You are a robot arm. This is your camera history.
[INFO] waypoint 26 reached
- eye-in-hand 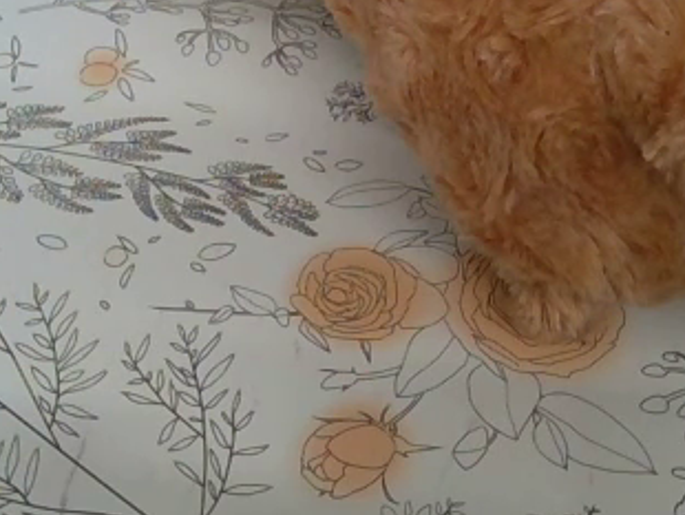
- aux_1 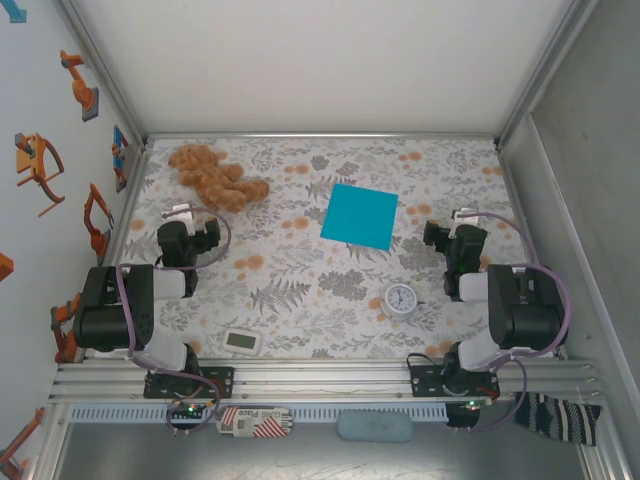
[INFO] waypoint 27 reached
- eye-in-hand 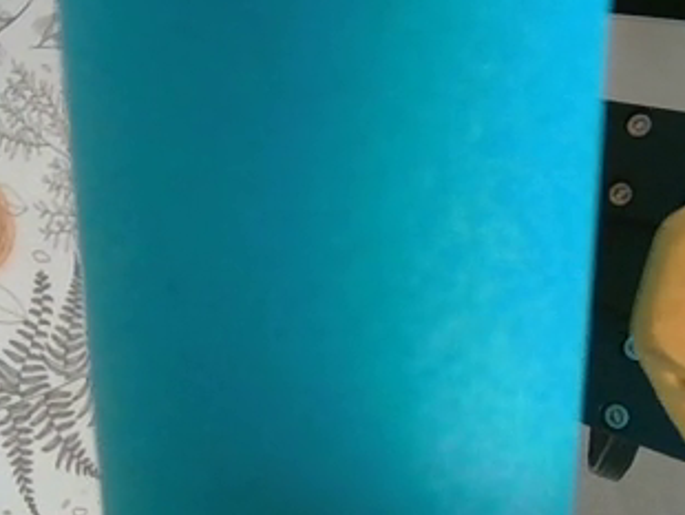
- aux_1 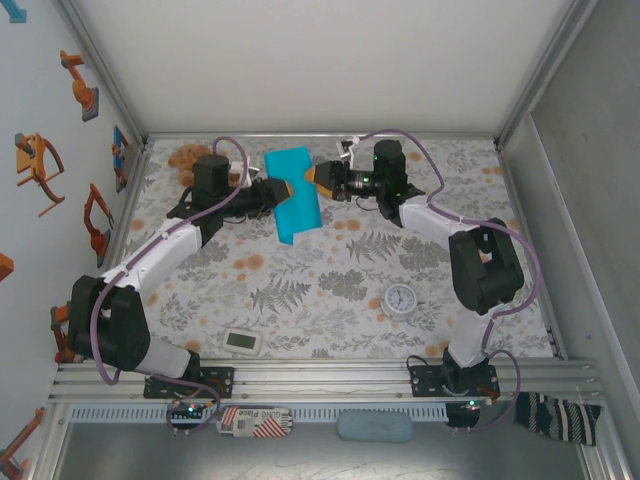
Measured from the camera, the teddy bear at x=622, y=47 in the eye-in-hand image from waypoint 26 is 5.4 in away.
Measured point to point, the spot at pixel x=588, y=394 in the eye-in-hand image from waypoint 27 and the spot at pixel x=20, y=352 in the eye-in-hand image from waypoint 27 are 9.6 in apart.
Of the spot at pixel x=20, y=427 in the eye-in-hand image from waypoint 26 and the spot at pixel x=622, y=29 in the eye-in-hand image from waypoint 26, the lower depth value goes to the spot at pixel x=622, y=29 in the eye-in-hand image from waypoint 26.
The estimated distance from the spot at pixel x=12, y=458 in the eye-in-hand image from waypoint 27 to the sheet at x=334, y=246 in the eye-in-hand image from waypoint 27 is 12.9 in.
